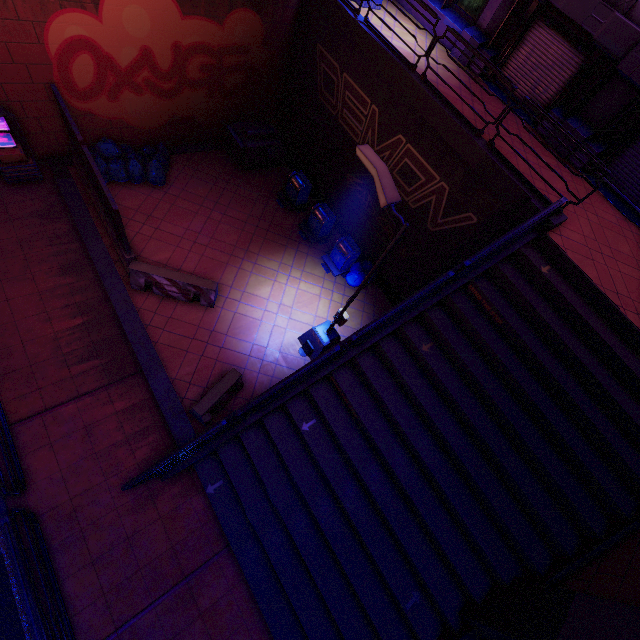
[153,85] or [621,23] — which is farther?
[153,85]

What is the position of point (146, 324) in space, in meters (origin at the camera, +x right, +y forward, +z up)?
(-5.17, 9.53, -0.13)

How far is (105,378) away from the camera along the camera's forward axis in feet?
28.1

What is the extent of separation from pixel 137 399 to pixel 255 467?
3.67 metres

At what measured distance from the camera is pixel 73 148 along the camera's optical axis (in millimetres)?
10469

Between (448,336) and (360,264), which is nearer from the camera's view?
(448,336)

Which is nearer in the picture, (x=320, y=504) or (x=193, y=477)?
(x=320, y=504)

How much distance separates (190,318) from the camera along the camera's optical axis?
10.0m

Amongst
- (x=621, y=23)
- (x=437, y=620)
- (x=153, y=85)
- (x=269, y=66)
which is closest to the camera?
(x=437, y=620)

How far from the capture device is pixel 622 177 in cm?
1013

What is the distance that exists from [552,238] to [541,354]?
9.61 feet

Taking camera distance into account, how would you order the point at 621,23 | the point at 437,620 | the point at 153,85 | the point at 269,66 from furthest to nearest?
1. the point at 269,66
2. the point at 153,85
3. the point at 621,23
4. the point at 437,620

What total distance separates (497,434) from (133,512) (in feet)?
28.4

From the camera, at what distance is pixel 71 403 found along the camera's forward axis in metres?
8.07

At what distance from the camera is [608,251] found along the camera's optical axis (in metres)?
8.55

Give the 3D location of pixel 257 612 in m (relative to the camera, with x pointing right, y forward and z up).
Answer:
(-1.43, 7.30, -6.67)

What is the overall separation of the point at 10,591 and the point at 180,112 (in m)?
14.7

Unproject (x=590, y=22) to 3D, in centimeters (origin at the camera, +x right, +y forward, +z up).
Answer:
(768, 909, 845)

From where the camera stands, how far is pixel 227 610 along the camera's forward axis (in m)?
7.16

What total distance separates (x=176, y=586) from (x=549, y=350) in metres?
10.1

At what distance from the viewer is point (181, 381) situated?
909cm

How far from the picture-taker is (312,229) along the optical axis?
13.1 m

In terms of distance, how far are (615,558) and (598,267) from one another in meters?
6.30
